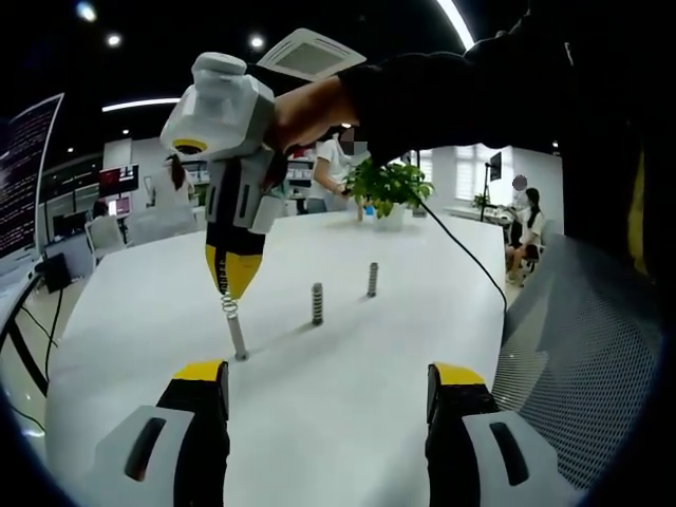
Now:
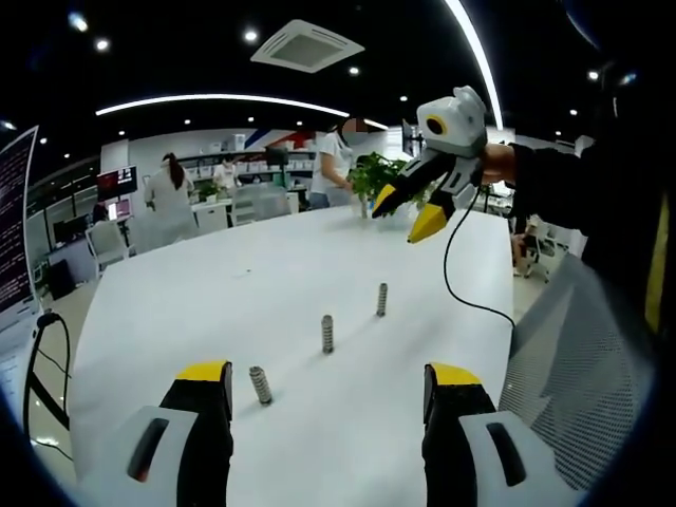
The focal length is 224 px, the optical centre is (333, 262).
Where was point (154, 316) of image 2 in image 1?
[148, 292]
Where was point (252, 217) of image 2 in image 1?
hidden
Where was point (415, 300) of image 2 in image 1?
[407, 285]
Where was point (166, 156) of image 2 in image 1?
[169, 157]
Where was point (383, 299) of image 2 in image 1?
[374, 278]
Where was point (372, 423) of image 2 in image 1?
[360, 389]
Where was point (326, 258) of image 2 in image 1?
[321, 250]
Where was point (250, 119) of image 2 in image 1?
hidden
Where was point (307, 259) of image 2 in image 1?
[302, 251]
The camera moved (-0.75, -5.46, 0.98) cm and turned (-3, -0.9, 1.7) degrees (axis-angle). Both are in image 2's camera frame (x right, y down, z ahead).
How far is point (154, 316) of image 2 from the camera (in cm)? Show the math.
Same point in image 1: (148, 292)
Lens distortion: too large to triangulate
Depth by eye ~ 34.2 cm
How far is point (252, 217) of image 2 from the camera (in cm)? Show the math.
Same point in image 1: hidden, so can't triangulate
Depth by eye ~ 265.2 cm
